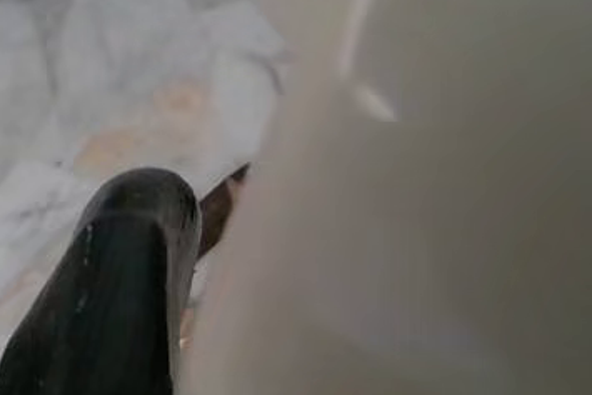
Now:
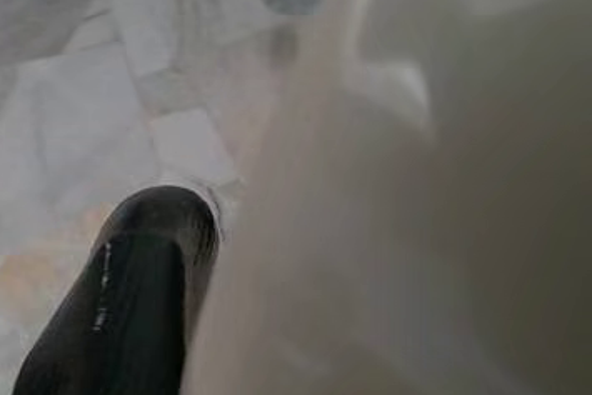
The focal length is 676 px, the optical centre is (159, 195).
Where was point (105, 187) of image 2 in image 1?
[169, 71]
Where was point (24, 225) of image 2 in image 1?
[102, 110]
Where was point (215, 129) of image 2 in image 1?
[260, 12]
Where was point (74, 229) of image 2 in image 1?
[147, 107]
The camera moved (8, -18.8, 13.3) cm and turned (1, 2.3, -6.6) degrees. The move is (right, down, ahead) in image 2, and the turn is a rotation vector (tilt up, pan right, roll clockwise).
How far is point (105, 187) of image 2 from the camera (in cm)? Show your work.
In image 1: (169, 71)
Lens distortion: small
With the camera's turn undone = (169, 71) rotated by (-1, -2.3, 6.6) degrees = (155, 84)
Shift in y = 84 − 187 = -103 px
Pixels from centre = 84 − 195 = -111 px
Depth = (focal length × move down − pixels from centre × move ahead) ÷ shift = (676 × (-18.8) − (-111) × 13.3) ÷ (-103) = (-12708.8 − (-1476.3)) ÷ (-103) = -11232.5 ÷ (-103) = 109.1 cm
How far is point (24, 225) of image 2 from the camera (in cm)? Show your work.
In image 1: (102, 110)
Lens distortion: small
With the camera's turn undone = (102, 110) rotated by (-1, -2.3, 6.6) degrees = (84, 114)
Shift in y = 114 − 225 = -111 px
Pixels from centre = 114 − 195 = -81 px
Depth = (focal length × move down − pixels from centre × move ahead) ÷ shift = (676 × (-18.8) − (-81) × 13.3) ÷ (-111) = (-12708.8 − (-1077.3)) ÷ (-111) = -11631.5 ÷ (-111) = 104.8 cm
